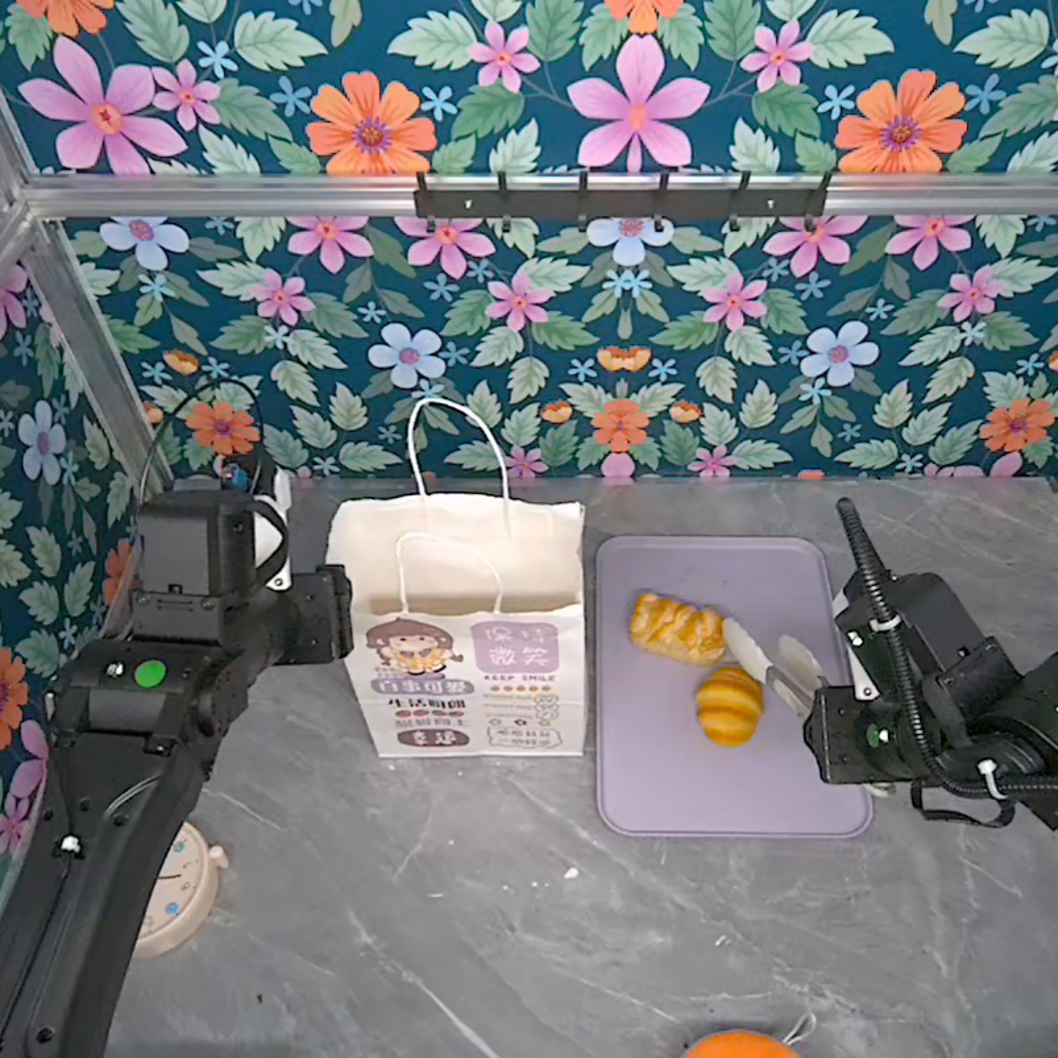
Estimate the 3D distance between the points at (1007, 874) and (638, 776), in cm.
35.9
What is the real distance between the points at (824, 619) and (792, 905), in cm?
33.0
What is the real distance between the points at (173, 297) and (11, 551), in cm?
31.9
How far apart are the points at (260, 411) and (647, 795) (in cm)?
66.8
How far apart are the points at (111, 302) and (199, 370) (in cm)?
11.7
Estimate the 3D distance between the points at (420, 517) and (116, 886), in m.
0.45
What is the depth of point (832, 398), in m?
1.17
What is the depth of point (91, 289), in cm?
105.5
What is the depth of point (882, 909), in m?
0.90
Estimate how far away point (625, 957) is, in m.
0.87
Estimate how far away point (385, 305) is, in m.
1.07
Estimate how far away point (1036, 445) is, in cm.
122.7
